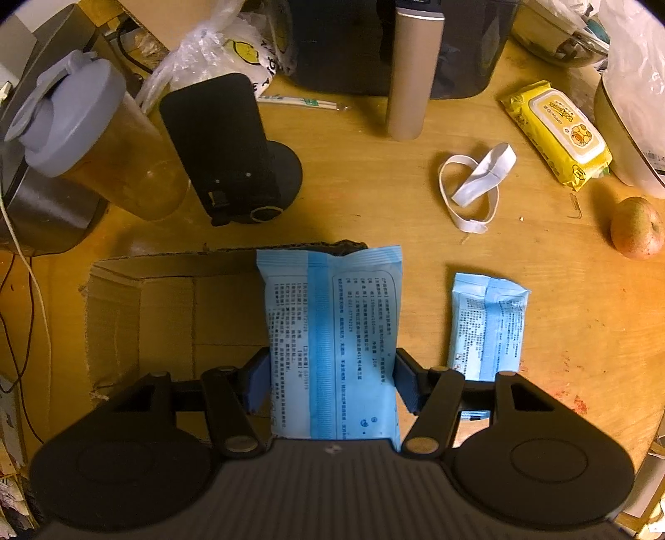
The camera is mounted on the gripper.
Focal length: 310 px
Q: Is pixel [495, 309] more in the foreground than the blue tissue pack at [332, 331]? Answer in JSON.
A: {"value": false}
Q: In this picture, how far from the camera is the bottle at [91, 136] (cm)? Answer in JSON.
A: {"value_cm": 13.1}
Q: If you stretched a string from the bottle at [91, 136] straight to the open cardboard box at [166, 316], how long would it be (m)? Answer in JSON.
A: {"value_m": 0.180}
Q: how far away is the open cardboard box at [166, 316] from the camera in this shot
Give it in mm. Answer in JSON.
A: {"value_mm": 262}
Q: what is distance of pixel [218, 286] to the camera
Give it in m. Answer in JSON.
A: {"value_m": 0.264}
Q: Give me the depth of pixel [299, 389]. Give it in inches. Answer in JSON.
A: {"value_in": 4.8}
